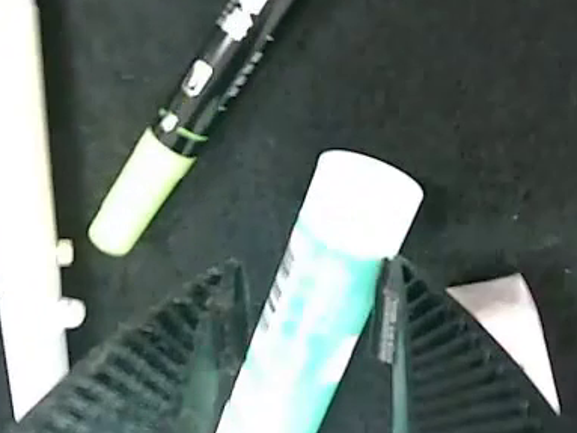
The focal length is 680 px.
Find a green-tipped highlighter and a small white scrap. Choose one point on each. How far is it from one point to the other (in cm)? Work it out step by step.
Green-tipped highlighter: at (228, 65), depth ≈ 12.4 cm
Small white scrap: at (506, 319), depth ≈ 13.8 cm
Gap in the image plane ≈ 7.3 cm
Depth gap = 13.8 − 12.4 = 1.4 cm
Total distance = √(gap in the image plane² + depth gap²) = √(7.3² + 1.4²) = 7.4 cm
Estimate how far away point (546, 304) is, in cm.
14.4
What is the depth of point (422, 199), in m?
0.137
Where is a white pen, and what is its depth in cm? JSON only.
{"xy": [9, 154], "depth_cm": 12.9}
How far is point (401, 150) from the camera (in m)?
0.133
